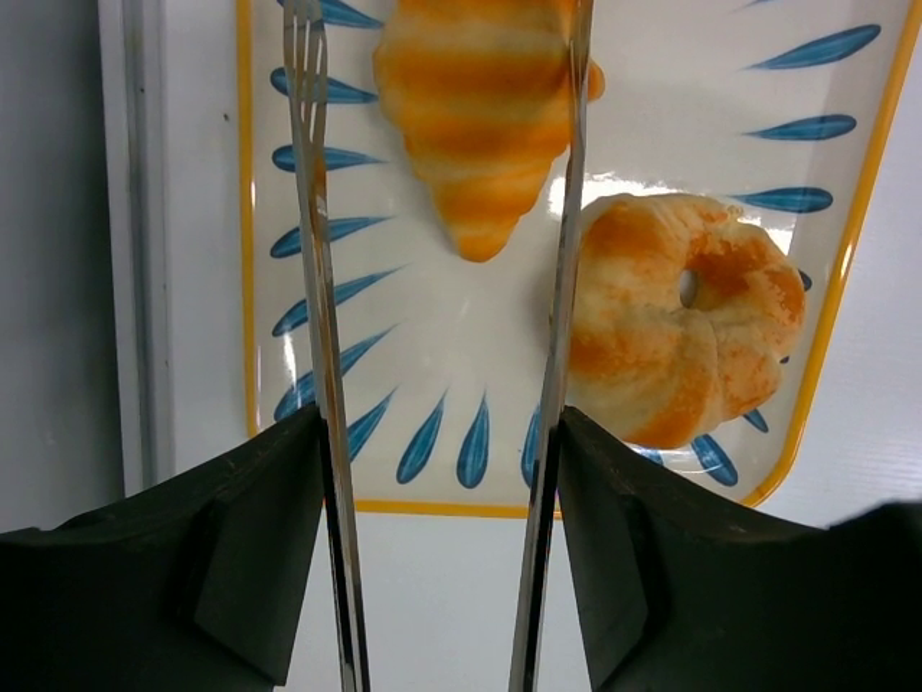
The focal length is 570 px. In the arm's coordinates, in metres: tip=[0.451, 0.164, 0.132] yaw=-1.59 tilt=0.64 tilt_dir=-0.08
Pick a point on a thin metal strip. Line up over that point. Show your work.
Thin metal strip: pixel (306, 36)
Where the gripper would land: (439, 330)
Gap right in the image ≈ -0.049 m
Gap up in the image ≈ 0.120 m
Image right, in the arm's axes = (cos(yaw), sin(yaw)) = (cos(-1.59), sin(-1.59)) = (-0.019, -1.000)
Image up, in the arm's axes = (-sin(yaw), cos(yaw)) = (1.000, -0.019)
Move = gap right × image right + gap up × image up = -0.049 × (-0.019, -1.000) + 0.120 × (1.000, -0.019) = (0.121, 0.047) m
Goal = tip + move = (0.451, 0.164) + (0.121, 0.047) = (0.572, 0.211) m
Length of the move = √(0.121² + 0.047²) = 0.130 m
Already lined up (within 0.02 m)? 0.130 ≥ 0.02, so no
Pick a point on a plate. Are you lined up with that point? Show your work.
Plate: pixel (757, 104)
Where the gripper would land: (439, 330)
Gap right in the image ≈ 0.137 m
Gap up in the image ≈ 0.097 m
Image right, in the arm's axes = (cos(yaw), sin(yaw)) = (cos(-1.59), sin(-1.59)) = (-0.019, -1.000)
Image up, in the arm's axes = (-sin(yaw), cos(yaw)) = (1.000, -0.019)
Move = gap right × image right + gap up × image up = 0.137 × (-0.019, -1.000) + 0.097 × (1.000, -0.019) = (0.094, -0.139) m
Goal = tip + move = (0.451, 0.164) + (0.094, -0.139) = (0.545, 0.025) m
Length of the move = √(0.094² + (-0.139)²) = 0.168 m
Lined up (within 0.02 m)? 0.168 ≥ 0.02, so no
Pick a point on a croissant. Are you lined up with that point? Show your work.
Croissant: pixel (471, 75)
Where the gripper would land: (439, 330)
Gap right in the image ≈ 0.014 m
Gap up in the image ≈ 0.101 m
Image right, in the arm's axes = (cos(yaw), sin(yaw)) = (cos(-1.59), sin(-1.59)) = (-0.019, -1.000)
Image up, in the arm's axes = (-sin(yaw), cos(yaw)) = (1.000, -0.019)
Move = gap right × image right + gap up × image up = 0.014 × (-0.019, -1.000) + 0.101 × (1.000, -0.019) = (0.101, -0.016) m
Goal = tip + move = (0.451, 0.164) + (0.101, -0.016) = (0.552, 0.148) m
Length of the move = √(0.101² + (-0.016)²) = 0.102 m
Lined up (within 0.02 m)? 0.102 ≥ 0.02, so no
